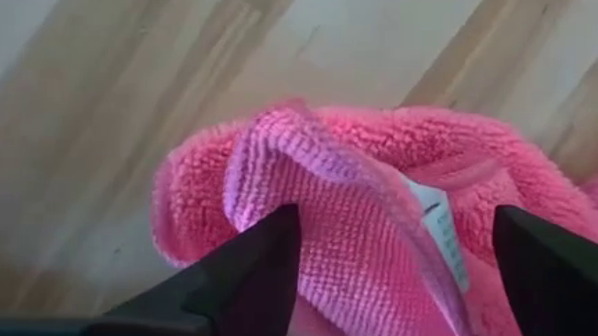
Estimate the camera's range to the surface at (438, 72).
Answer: About 142 mm
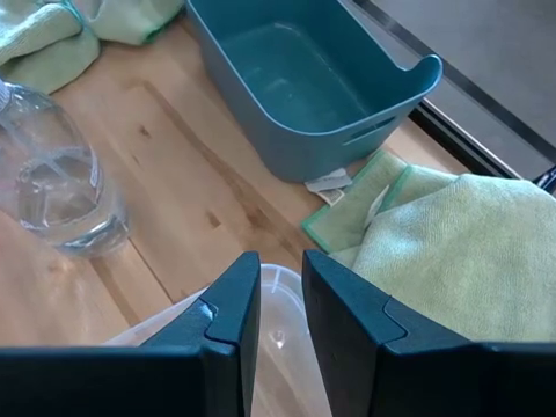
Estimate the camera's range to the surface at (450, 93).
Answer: About 1670 mm
